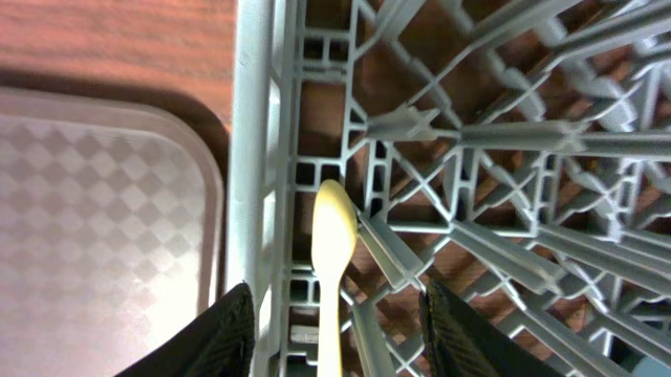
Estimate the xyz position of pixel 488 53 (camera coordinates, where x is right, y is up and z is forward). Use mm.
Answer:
(84, 72, 182)

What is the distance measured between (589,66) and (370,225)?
0.516 ft

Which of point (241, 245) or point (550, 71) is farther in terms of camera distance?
point (550, 71)

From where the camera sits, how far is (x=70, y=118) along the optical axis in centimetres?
18.6

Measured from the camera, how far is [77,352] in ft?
0.672

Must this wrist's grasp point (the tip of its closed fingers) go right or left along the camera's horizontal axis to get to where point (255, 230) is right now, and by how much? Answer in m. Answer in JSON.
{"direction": "left", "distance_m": 0.023}

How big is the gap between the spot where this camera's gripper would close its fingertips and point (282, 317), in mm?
111

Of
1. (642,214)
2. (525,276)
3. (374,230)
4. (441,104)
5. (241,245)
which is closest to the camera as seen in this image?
(241,245)

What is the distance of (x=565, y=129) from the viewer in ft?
0.373

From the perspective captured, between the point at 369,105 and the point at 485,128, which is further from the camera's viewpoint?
the point at 369,105

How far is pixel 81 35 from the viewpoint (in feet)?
0.603

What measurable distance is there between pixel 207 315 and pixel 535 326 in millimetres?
201

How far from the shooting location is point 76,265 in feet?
0.651

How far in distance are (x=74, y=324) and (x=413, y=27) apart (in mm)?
265

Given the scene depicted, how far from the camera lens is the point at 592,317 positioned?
0.217 metres

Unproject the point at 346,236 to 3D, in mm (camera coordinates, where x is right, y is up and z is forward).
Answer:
(7, -25, 174)

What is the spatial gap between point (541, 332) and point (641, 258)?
77mm

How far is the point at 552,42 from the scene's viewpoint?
19.0 cm

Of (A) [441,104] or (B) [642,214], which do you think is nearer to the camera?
(A) [441,104]

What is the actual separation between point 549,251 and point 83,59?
0.964 ft

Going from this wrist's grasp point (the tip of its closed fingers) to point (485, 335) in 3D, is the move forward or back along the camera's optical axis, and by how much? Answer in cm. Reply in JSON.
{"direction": "back", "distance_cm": 3.2}

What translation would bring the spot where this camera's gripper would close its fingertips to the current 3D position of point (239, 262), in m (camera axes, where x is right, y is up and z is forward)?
(-0.027, 0.012, 0.007)

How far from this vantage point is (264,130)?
101 millimetres

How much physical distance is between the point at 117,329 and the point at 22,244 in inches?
2.87

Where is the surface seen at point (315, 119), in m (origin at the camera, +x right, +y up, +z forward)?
(-0.010, 0.038, 0.193)

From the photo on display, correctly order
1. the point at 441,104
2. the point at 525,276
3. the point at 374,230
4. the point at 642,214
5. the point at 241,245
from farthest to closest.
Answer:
the point at 642,214 → the point at 441,104 → the point at 374,230 → the point at 525,276 → the point at 241,245

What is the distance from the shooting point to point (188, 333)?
0.213 ft
